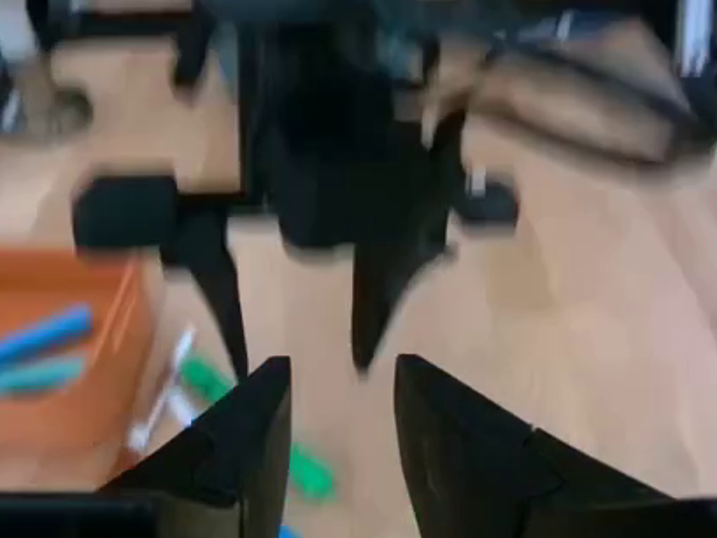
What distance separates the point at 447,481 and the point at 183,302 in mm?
360

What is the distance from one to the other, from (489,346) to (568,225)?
145 mm

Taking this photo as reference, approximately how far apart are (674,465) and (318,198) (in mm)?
266

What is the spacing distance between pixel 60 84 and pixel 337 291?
47.0 centimetres

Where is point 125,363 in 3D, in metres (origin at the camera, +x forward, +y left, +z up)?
(0.327, 0.141, -0.057)

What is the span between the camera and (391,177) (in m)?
0.20

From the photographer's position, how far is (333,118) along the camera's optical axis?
191 millimetres

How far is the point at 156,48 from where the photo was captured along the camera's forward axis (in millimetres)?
705

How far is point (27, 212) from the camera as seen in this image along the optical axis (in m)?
0.48

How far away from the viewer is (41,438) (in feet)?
0.99

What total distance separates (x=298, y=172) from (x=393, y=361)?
0.697 ft

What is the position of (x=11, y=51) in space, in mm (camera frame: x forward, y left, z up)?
(521, 339, 213)

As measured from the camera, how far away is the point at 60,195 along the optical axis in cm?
49.9

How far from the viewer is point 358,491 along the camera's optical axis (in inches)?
12.05

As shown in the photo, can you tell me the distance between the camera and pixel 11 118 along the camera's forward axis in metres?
0.56

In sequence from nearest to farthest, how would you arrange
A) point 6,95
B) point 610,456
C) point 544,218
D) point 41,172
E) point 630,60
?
1. point 610,456
2. point 544,218
3. point 41,172
4. point 6,95
5. point 630,60

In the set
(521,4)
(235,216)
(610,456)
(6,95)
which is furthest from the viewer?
(521,4)

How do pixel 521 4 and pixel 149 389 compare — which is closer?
pixel 149 389

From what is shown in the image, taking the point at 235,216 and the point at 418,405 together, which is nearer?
the point at 418,405

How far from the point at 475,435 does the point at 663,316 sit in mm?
387

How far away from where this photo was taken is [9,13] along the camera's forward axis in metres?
0.49

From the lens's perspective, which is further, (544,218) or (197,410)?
(544,218)

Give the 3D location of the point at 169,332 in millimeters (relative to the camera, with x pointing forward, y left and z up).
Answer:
(392, 136, -45)
